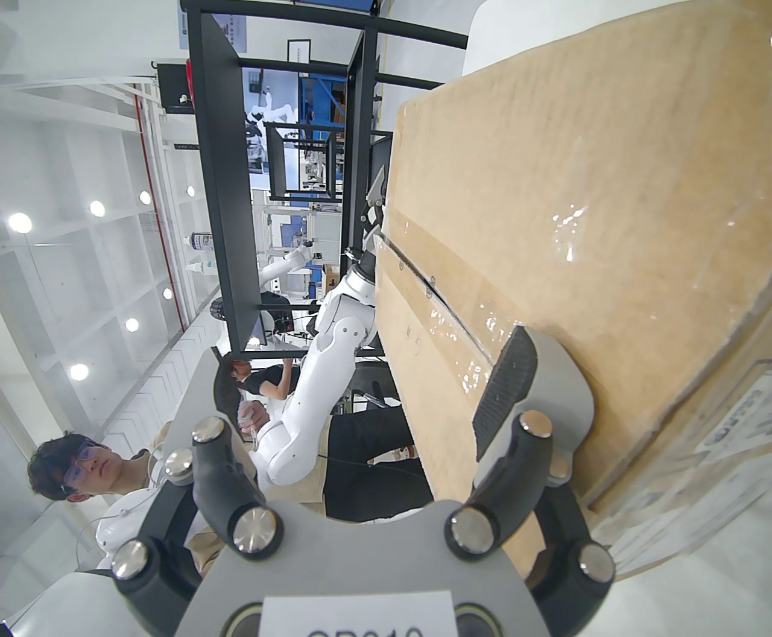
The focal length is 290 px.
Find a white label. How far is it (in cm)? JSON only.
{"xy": [408, 613], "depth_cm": 4.9}
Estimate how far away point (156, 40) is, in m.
2.45
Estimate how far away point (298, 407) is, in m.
0.49
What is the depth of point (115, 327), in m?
4.43
